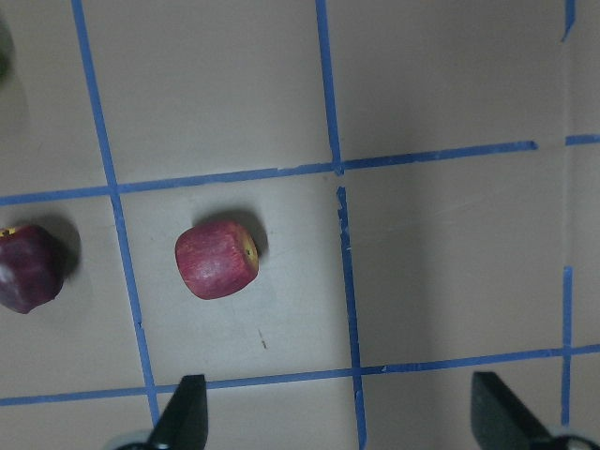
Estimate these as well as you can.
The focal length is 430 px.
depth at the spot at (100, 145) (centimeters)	45.2
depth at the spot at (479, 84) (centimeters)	43.6
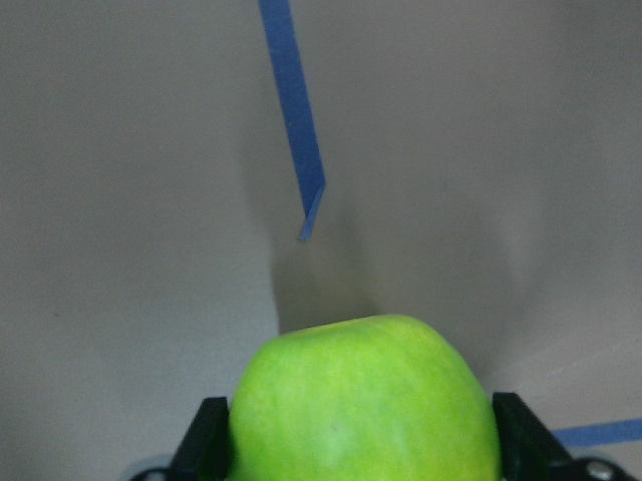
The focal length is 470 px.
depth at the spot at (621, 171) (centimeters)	18.1
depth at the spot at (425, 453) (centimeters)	12.3
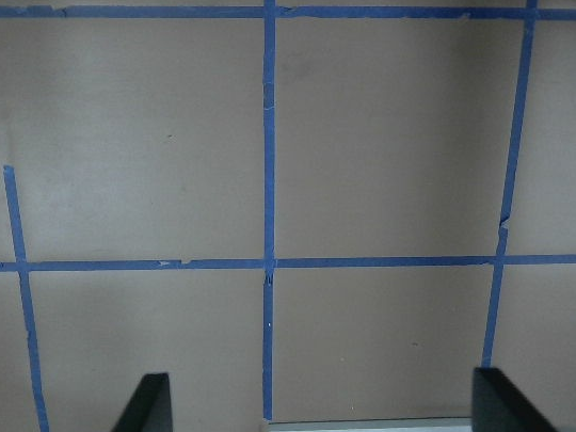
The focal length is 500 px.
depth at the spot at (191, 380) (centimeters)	53.6
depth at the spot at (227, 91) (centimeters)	45.1
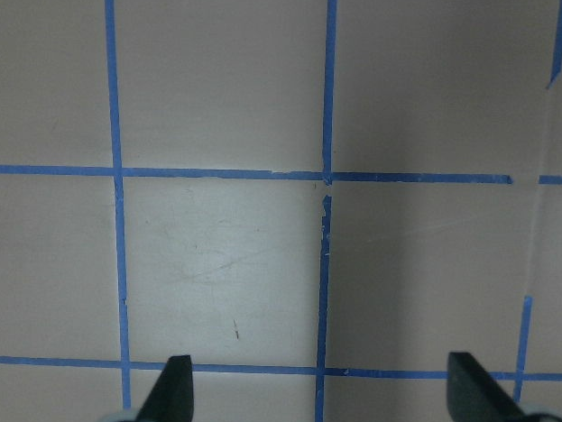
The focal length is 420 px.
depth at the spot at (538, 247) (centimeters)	47.4
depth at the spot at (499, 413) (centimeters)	10.9
